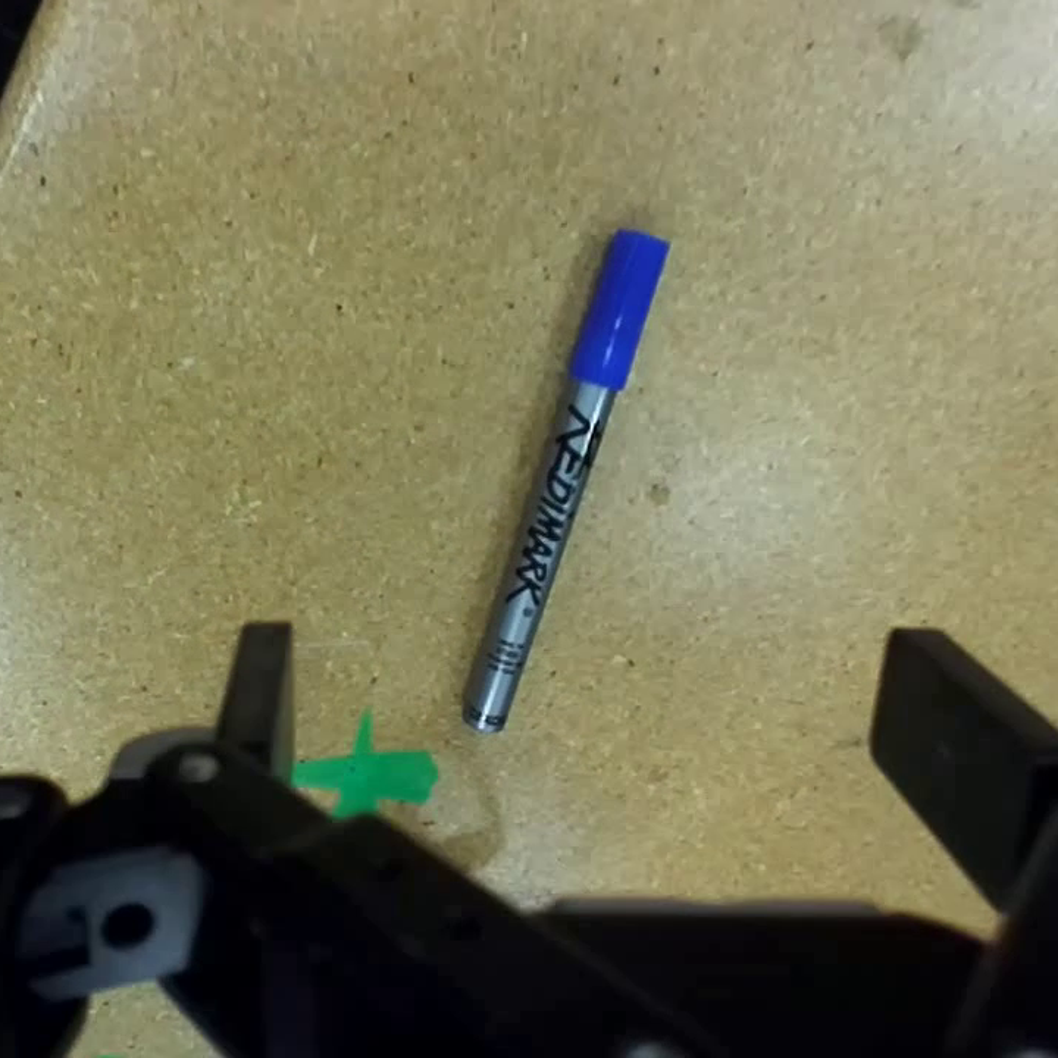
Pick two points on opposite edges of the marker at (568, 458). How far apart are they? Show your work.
Actual span ≈ 16.8 cm
Endpoints: (478, 729), (643, 234)
Apparent span = √((643 − 478)² + (729 − 234)²) = 522 px
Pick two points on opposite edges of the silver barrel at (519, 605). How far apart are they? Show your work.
Actual span ≈ 12.0 cm
Endpoints: (478, 729), (593, 384)
Apparent span = √((593 − 478)² + (729 − 384)²) = 364 px
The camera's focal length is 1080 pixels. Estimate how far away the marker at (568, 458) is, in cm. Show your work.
Depth = focal length × actual span ÷ apparent span = 1080 × 16.8 ÷ 522 = 34.8 cm
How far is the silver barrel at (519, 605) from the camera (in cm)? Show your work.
Depth = focal length × actual span ÷ apparent span = 1080 × 12.0 ÷ 364 = 35.6 cm
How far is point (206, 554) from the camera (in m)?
0.344
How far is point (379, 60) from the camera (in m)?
0.309
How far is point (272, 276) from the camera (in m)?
0.322
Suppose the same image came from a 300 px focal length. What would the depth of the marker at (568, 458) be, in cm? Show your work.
Depth = focal length × actual span ÷ apparent span = 300 × 16.8 ÷ 522 = 9.7 cm
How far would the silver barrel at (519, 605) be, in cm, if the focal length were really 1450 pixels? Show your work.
Depth = focal length × actual span ÷ apparent span = 1450 × 12.0 ÷ 364 = 47.8 cm
